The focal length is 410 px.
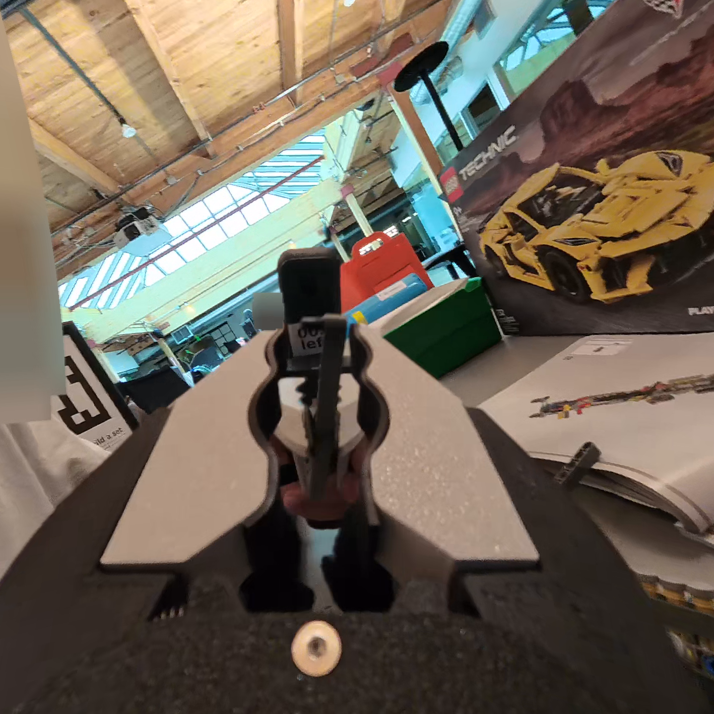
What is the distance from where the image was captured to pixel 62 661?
0.156 feet

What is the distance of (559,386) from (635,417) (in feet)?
0.380

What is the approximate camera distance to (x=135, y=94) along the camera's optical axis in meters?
3.696

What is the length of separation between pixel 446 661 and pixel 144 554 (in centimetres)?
4.6

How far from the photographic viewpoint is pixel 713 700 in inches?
5.41

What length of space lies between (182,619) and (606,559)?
0.063 metres

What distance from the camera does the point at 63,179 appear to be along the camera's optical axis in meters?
4.076

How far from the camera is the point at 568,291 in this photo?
48.1 cm

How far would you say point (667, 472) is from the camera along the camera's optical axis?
0.217 metres

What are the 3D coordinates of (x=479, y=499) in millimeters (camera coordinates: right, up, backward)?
(21, -26, -74)

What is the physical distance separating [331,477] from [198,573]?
0.652 ft

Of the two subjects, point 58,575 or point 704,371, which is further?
point 704,371

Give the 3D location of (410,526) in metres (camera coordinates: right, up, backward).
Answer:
(0.008, -0.029, -0.068)

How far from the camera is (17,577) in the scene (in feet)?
0.183

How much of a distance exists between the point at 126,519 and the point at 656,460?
0.256 m

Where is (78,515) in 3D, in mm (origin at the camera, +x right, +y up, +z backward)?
(-49, -28, -65)

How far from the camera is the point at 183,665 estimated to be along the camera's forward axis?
45 mm

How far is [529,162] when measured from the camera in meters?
0.444

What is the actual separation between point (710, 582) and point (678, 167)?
0.287 meters
